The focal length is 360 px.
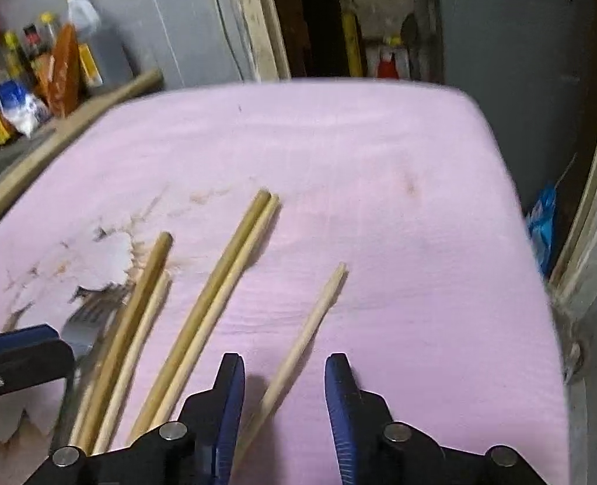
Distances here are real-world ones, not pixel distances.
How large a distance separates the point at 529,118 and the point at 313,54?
0.846 metres

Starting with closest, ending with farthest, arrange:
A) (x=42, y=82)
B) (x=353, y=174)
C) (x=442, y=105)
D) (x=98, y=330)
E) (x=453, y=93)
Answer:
(x=98, y=330) → (x=353, y=174) → (x=442, y=105) → (x=453, y=93) → (x=42, y=82)

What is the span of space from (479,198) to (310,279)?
0.108m

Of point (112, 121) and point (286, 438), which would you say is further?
point (112, 121)

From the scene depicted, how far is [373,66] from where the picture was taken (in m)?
1.528

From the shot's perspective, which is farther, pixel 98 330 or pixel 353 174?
pixel 353 174

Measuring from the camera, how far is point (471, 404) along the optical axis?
104 mm

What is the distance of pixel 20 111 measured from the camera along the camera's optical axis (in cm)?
56.9

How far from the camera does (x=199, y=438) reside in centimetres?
7.2

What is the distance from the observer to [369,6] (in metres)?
1.480

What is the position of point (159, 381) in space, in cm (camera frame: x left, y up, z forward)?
(5.8, -5.8, 13.4)

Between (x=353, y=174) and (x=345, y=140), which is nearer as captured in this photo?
(x=353, y=174)

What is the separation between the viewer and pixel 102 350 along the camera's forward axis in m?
0.153

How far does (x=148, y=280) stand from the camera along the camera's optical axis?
0.183 metres

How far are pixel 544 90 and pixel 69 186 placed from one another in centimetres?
110.1

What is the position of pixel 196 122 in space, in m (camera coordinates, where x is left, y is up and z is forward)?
(0.098, 0.118, 0.327)

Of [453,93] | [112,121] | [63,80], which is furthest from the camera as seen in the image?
[63,80]

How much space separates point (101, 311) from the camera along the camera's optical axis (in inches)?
6.79

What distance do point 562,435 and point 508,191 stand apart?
0.149 metres

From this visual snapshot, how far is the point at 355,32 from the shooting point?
1397mm

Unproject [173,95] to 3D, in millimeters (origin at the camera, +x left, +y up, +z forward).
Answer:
(156, 190, 410)

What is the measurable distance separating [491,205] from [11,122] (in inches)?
33.82

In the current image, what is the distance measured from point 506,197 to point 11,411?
30.4cm
